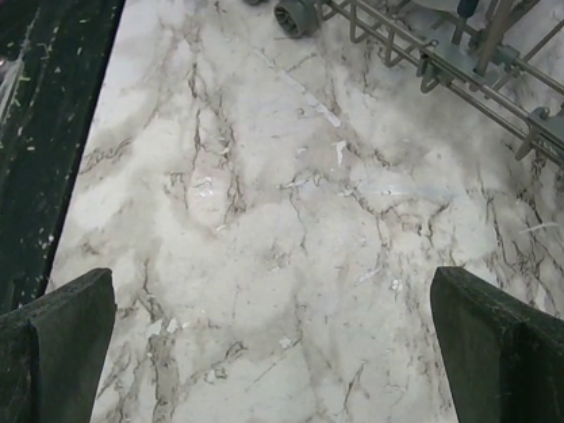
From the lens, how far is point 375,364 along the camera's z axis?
0.977ft

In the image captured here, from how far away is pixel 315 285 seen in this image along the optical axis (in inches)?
12.53

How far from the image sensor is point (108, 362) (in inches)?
12.25

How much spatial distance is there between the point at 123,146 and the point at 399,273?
0.203m

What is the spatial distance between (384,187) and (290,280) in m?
0.085

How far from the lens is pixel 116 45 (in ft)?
1.327

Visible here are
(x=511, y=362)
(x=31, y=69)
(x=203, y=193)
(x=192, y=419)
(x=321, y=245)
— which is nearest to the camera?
(x=511, y=362)

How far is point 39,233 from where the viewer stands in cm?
34.8

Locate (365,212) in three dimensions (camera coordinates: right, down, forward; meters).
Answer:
(0.053, 0.001, 0.334)

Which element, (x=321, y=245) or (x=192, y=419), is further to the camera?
(x=321, y=245)

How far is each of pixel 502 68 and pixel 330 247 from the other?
0.172 metres

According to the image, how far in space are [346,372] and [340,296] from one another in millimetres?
43

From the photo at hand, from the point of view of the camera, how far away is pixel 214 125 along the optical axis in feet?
1.210

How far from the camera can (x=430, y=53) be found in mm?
283

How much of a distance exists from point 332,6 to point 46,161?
22.5 cm

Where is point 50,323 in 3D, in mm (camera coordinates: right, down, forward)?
(-47, 23, 110)

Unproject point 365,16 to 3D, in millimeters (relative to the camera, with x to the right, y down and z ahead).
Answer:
(62, -144, 392)

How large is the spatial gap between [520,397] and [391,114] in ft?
0.941

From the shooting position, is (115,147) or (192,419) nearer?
(192,419)

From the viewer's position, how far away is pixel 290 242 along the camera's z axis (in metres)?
0.330

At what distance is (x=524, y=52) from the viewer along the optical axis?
37.0 centimetres

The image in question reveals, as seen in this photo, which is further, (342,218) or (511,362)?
(342,218)

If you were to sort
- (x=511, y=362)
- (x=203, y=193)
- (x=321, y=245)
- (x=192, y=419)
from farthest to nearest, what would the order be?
(x=203, y=193), (x=321, y=245), (x=192, y=419), (x=511, y=362)
